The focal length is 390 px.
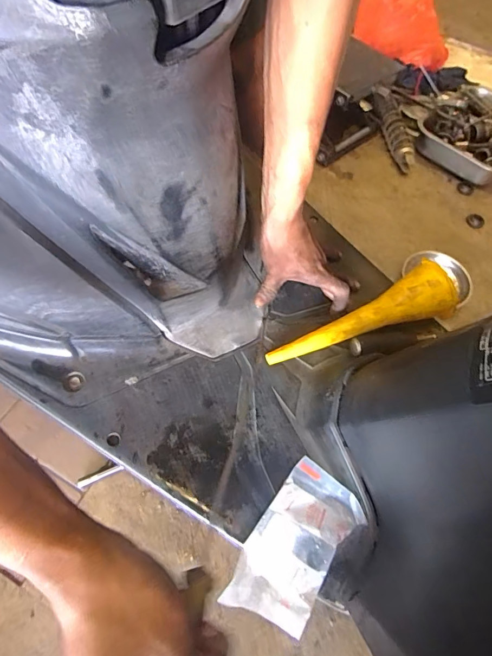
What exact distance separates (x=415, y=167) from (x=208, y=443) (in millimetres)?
961

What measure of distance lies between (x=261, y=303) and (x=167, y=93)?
272mm

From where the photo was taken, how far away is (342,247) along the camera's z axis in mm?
528

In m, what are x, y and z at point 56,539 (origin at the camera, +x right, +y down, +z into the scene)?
(-0.097, 0.108, 0.201)

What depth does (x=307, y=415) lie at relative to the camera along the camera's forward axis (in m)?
0.44

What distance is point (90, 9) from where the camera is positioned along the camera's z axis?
169mm

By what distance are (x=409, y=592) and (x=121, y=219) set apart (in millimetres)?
385

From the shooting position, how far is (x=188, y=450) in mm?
406

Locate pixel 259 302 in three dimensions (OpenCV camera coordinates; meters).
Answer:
(0.017, -0.030, 0.475)

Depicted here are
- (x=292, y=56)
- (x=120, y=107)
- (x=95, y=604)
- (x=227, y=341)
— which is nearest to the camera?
(x=95, y=604)

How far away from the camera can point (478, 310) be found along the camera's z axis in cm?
83.2

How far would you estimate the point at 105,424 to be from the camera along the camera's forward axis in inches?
15.61

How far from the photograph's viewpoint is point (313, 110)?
0.33m

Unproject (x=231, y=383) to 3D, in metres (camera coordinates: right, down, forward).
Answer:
(-0.017, 0.062, 0.440)

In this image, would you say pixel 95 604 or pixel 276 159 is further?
pixel 276 159

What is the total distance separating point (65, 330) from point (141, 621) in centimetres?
27.7

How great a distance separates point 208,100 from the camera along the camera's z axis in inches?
11.14

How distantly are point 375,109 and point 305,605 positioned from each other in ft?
3.87

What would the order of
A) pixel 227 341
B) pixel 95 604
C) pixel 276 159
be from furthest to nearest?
1. pixel 227 341
2. pixel 276 159
3. pixel 95 604

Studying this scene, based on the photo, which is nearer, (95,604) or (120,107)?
(95,604)

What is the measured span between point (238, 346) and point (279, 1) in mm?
312

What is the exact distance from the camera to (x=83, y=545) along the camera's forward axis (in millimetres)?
204

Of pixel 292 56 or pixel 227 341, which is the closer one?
pixel 292 56
